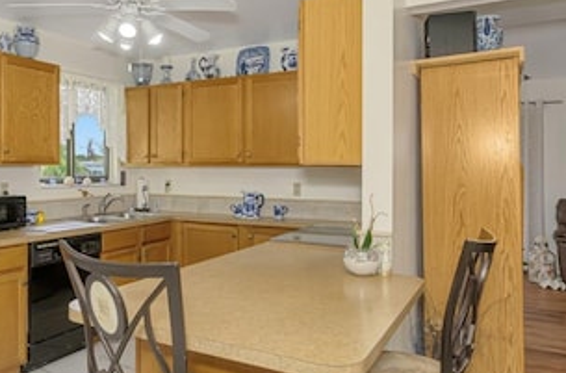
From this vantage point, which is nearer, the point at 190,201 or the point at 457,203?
the point at 457,203

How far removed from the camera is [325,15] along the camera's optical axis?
236 centimetres

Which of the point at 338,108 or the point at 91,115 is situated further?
the point at 91,115

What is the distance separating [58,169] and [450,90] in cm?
337

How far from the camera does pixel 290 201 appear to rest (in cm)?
465

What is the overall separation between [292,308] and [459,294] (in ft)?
1.59

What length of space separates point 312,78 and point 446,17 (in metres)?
0.84

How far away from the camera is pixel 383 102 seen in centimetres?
221

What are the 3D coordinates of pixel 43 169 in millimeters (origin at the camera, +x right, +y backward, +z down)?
(-2112, -4059, -148)

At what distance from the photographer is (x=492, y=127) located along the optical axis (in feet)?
8.23

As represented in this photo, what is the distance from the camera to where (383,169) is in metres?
2.24

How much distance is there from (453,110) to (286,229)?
1.88 meters

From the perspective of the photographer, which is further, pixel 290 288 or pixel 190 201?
pixel 190 201

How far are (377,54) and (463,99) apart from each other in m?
0.61

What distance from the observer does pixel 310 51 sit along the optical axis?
94.7 inches

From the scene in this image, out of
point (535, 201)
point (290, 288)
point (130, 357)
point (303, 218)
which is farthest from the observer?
point (535, 201)

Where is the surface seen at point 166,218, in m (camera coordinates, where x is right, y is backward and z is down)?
(-1.10, -4.43, 0.29)

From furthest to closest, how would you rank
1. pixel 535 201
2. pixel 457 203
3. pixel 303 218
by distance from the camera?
pixel 535 201 → pixel 303 218 → pixel 457 203

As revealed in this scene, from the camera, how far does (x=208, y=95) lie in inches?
177

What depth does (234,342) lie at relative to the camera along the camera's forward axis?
1.25 metres

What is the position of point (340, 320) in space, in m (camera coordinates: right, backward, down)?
(0.16, -1.48, 0.39)

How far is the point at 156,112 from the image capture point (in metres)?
4.70

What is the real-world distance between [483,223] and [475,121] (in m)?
0.50
